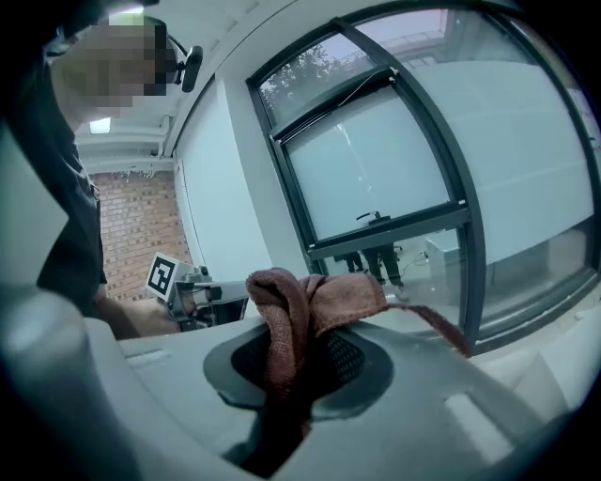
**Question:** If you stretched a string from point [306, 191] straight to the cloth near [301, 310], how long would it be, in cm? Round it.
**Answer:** It's about 90 cm.

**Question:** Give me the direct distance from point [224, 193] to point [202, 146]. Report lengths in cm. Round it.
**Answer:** The distance is about 57 cm.

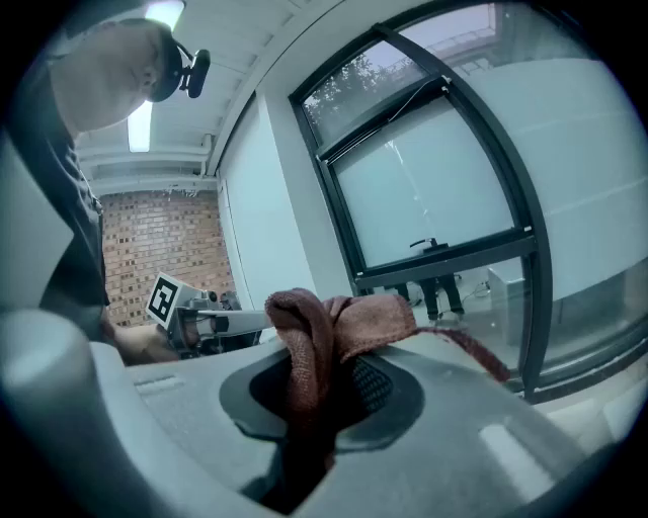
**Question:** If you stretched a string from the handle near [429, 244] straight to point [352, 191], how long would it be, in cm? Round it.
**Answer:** It's about 53 cm.

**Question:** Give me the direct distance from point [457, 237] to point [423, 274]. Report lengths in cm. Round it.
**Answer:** The distance is about 24 cm.

